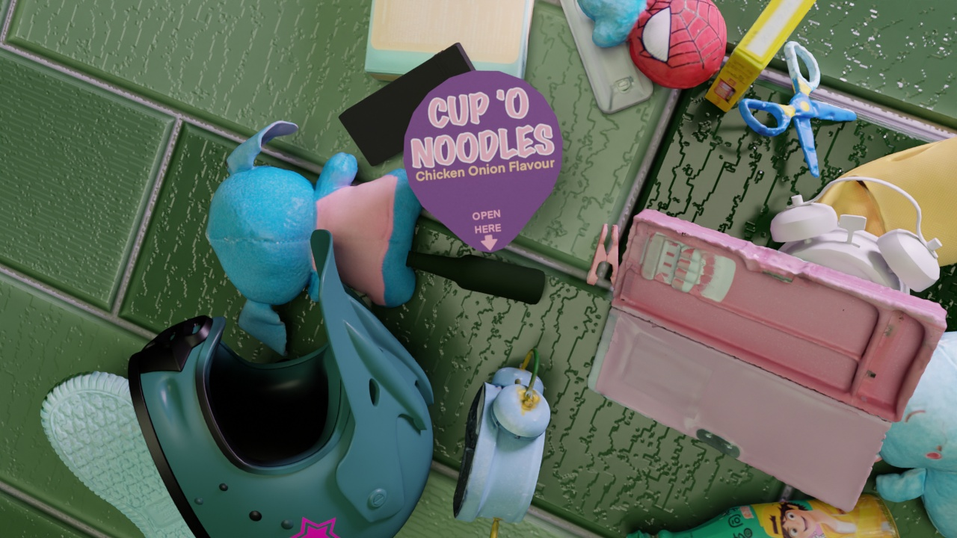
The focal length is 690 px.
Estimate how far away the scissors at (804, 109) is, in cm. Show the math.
Opposite edges: (738, 104), (818, 166)
Real size across the line of sight ≈ 8.3 cm
Size in the image = √((818 - 738)² + (166 - 104)²) = 101 px
Distance = focal length · real size / size in the image = 690 · 8.3 / 101 = 56.7 cm
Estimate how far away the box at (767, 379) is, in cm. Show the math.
Opposite edges: (588, 271), (905, 409)
Real size across the line of sight ≈ 27.8 cm
Size in the image = √((905 - 588)² + (409 - 271)²) = 346 px
Distance = focal length · real size / size in the image = 690 · 27.8 / 346 = 55.4 cm
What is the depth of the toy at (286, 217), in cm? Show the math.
Opposite edges: (283, 121), (283, 355)
Real size across the line of sight ≈ 21.4 cm
Size in the image = 355 - 121 = 234 px
Distance = focal length · real size / size in the image = 690 · 21.4 / 234 = 63.1 cm
